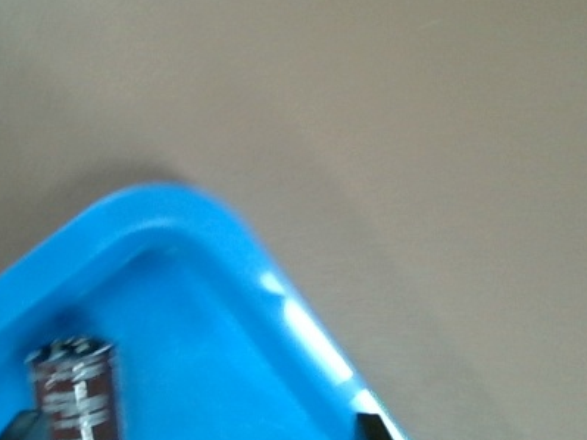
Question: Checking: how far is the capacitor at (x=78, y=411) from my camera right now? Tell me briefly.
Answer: Its depth is about 6.8 inches.

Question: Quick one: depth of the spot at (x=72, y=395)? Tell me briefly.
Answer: Approximately 6.8 inches.

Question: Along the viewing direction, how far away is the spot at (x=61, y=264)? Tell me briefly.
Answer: It's about 6.8 inches away.

